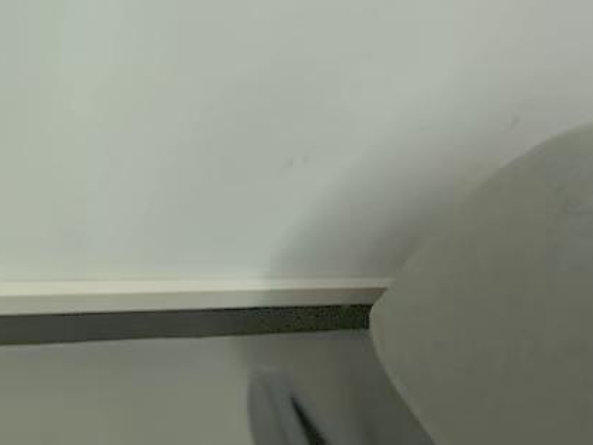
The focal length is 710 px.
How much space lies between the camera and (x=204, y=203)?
1.814 ft

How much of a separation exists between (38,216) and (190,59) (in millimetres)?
148

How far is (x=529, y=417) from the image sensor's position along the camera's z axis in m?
0.484

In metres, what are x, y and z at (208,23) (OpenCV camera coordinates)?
(-0.054, -0.121, 0.441)

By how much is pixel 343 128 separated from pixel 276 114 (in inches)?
2.77

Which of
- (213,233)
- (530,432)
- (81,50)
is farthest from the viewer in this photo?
(213,233)

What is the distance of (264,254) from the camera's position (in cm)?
64.4

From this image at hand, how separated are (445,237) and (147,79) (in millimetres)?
246

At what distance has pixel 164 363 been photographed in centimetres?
60.7

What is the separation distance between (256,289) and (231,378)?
86 millimetres

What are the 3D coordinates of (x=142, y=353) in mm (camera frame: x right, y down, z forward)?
(-131, 114, 604)

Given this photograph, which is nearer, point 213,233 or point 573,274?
point 573,274

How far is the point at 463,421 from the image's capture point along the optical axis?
1.711ft

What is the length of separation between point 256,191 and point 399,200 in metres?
0.164

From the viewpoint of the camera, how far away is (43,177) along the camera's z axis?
451 millimetres

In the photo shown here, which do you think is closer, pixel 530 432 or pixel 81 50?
pixel 81 50

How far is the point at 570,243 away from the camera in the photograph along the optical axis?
1.580 ft

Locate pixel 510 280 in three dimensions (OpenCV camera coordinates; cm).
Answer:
(13.1, 3.9, 50.4)

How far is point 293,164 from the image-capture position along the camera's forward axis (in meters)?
0.575

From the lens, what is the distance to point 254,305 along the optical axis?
2.205ft

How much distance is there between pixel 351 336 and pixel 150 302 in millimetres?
236

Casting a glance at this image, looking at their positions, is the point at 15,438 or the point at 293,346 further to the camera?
the point at 293,346

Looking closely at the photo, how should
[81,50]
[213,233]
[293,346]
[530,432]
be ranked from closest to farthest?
1. [81,50]
2. [530,432]
3. [213,233]
4. [293,346]
